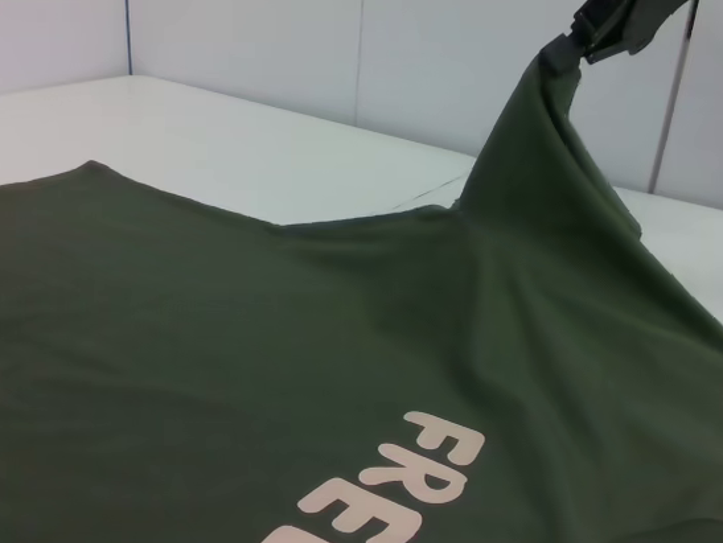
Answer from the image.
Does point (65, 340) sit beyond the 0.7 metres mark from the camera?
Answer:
no
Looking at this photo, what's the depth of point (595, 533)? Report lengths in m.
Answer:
0.363 metres
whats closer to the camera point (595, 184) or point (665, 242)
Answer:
point (595, 184)
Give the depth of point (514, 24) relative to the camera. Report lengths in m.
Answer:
0.869 metres
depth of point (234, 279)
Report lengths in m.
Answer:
0.577 metres
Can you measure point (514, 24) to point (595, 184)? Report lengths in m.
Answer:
0.348 metres
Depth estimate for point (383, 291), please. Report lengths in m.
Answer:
0.574 metres
